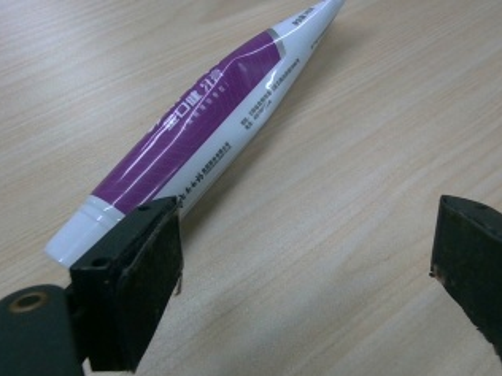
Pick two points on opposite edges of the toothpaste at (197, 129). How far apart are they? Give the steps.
Real span ≈ 3.1 cm
Endpoints: (173, 107), (231, 161)
Span in pixels = √((231 − 173)² + (161 − 107)²) = 79 px
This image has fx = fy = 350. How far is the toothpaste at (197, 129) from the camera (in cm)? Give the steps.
Distance = focal length × real span ÷ span in pixels = 350 × 3.1 ÷ 79 = 13.7 cm
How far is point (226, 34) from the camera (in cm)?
21.2
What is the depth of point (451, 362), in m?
0.113
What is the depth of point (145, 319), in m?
0.074
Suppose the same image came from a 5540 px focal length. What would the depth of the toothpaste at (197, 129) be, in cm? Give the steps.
Distance = focal length × real span ÷ span in pixels = 5540 × 3.1 ÷ 79 = 217.4 cm
